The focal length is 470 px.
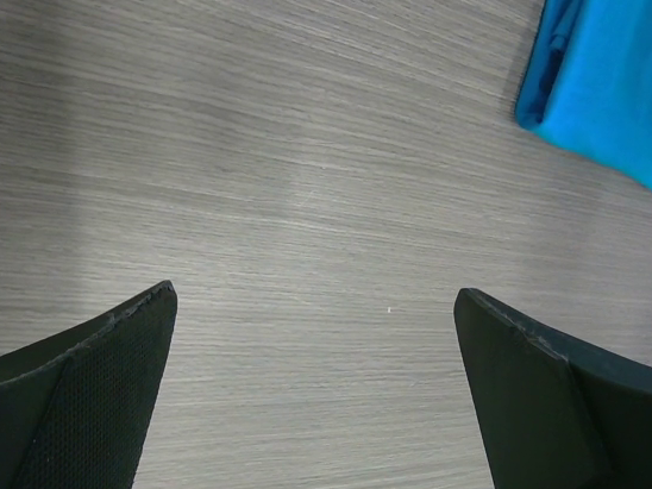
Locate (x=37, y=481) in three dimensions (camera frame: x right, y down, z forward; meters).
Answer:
(-0.047, 0.039, 0.077)

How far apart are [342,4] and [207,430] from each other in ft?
0.856

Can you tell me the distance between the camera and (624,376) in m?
0.075

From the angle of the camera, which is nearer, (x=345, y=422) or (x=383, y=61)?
(x=383, y=61)

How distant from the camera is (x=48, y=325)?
0.235 m

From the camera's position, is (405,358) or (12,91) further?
(405,358)

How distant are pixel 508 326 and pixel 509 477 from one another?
0.115 ft

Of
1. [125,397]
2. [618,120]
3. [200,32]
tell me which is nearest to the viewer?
[125,397]

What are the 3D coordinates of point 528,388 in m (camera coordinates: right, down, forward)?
(0.043, 0.030, 0.098)

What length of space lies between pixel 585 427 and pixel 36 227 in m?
0.233

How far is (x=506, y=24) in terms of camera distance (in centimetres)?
29.0

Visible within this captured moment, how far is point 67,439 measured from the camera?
8.6 centimetres

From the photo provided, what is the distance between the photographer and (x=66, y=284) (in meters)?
0.233

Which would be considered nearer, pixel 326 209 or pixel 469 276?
pixel 326 209

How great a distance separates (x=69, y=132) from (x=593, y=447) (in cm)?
22.9

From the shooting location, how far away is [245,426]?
0.991ft

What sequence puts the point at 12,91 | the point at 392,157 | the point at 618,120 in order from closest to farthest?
1. the point at 12,91
2. the point at 392,157
3. the point at 618,120

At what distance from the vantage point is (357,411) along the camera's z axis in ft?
1.105

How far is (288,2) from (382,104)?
0.076m

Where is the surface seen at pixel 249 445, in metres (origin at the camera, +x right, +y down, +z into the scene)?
(-0.050, 0.132, 0.308)

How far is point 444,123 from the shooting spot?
29.3 centimetres

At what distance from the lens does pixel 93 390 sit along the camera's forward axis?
3.76 inches

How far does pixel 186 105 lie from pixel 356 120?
0.312 ft
